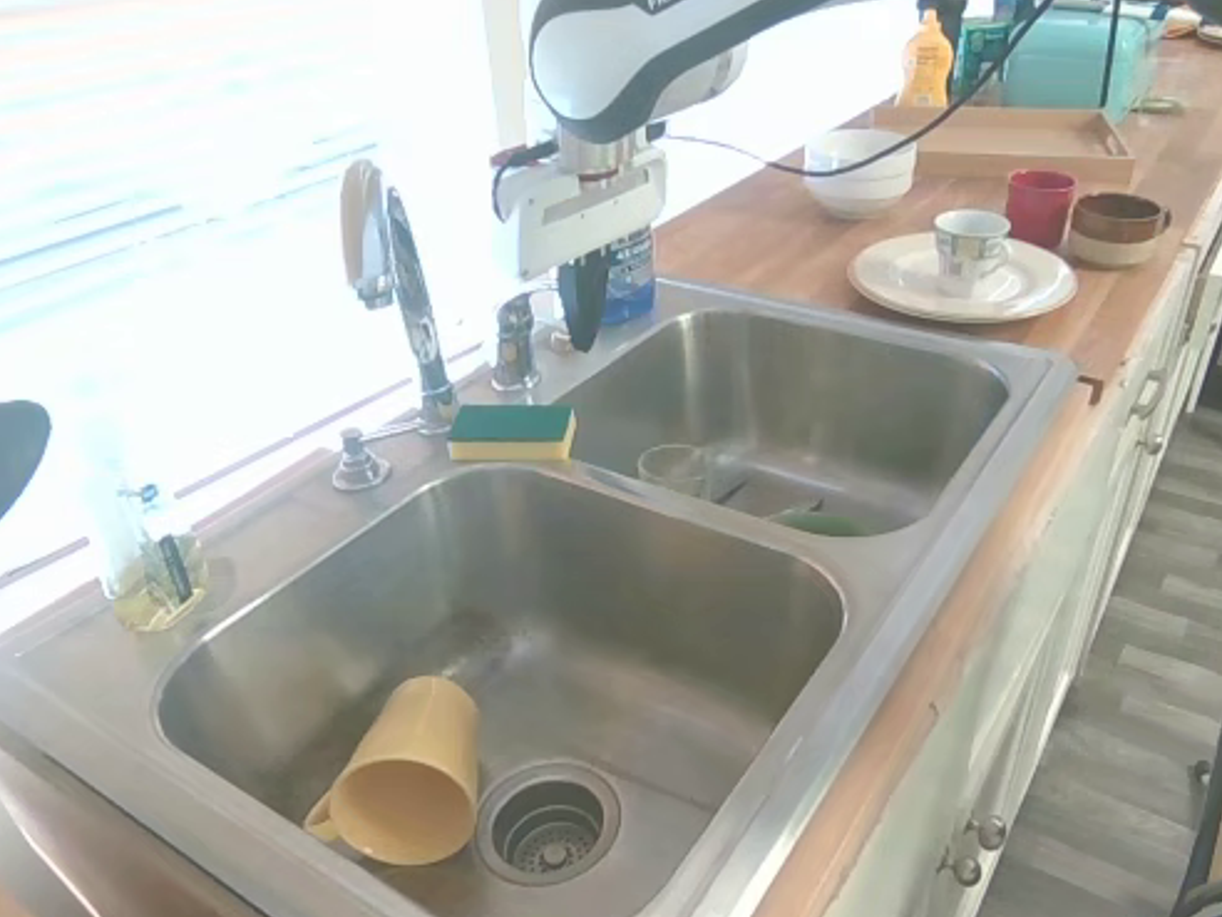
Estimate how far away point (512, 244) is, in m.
0.757
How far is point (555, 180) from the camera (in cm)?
76.5
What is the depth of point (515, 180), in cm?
74.7
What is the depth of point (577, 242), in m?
0.814
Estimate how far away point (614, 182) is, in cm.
83.1
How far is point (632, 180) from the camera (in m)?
0.850
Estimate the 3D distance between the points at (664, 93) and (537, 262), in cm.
19.4
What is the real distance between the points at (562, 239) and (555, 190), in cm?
4.3
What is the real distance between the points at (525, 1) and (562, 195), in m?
0.141
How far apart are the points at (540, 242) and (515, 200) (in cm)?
4.3
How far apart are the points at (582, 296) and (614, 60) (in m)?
0.273
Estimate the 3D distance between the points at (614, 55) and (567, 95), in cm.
4.3
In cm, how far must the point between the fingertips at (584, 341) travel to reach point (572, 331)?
1.7
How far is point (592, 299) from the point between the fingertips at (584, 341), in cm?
4.5
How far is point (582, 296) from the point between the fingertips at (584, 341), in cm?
5.5
